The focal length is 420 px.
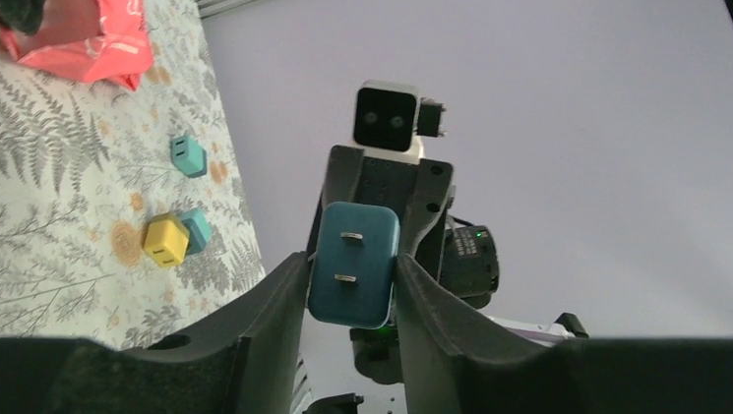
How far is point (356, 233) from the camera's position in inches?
5.57

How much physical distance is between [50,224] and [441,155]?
2.074ft

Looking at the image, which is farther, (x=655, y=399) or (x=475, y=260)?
(x=475, y=260)

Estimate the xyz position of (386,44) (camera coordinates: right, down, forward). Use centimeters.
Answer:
(3.8, -31.8, 83.0)

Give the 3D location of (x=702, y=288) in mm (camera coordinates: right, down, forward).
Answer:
(593, 144, 751)

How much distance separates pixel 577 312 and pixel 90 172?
0.773 metres

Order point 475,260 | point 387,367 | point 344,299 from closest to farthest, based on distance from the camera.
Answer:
point 344,299 < point 475,260 < point 387,367

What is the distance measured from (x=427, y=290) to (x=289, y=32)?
849mm

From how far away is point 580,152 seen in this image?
786 millimetres

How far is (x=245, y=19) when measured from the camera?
2.824 ft

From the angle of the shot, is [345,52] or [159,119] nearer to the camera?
[159,119]

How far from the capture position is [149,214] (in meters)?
0.453

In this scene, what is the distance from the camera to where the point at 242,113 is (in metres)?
0.843

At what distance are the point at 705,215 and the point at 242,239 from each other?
32.12 inches

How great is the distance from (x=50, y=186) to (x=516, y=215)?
27.67 inches

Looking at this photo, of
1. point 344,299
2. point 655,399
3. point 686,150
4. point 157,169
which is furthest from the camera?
point 686,150

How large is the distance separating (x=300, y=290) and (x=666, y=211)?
2.787 feet

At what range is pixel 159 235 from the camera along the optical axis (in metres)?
0.430

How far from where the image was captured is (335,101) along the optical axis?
83.3 cm

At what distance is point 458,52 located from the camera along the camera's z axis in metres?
0.816

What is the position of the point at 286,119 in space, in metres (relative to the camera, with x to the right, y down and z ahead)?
(-0.159, -0.174, 0.837)

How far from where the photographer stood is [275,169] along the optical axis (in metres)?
0.832

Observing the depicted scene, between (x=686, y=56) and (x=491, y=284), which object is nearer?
(x=491, y=284)
